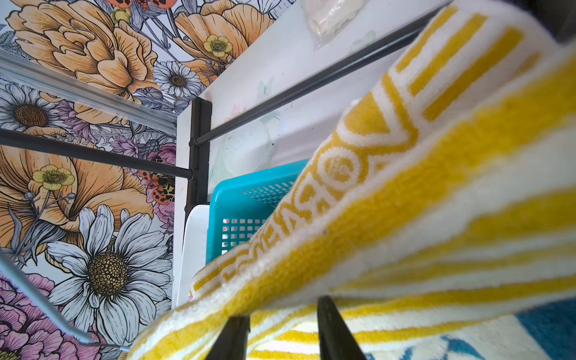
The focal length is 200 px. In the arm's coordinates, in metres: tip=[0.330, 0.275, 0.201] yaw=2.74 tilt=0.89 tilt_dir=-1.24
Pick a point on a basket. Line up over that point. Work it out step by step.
Basket: at (247, 196)
Where the gripper would land: (284, 303)
Offset right in the image: about -0.164 m
Offset up in the image: about 0.068 m
Image right, in the arm's axes = (cos(yaw), sin(yaw)) = (cos(2.74), sin(2.74)) = (-0.920, 0.391)
Image up, in the arm's axes = (-sin(yaw), cos(yaw)) = (-0.391, -0.920)
Move = offset right * image right + offset up * image up = -0.164 * (-0.920, 0.391) + 0.068 * (-0.391, -0.920) = (0.124, -0.127) m
Goal = tip + move = (0.330, 0.275) + (0.124, -0.127) = (0.454, 0.148) m
Length of the move = sqrt(0.124^2 + (-0.127)^2) = 0.177 m
Lined up before moving (within 0.02 m)? 0.177 >= 0.02, so no
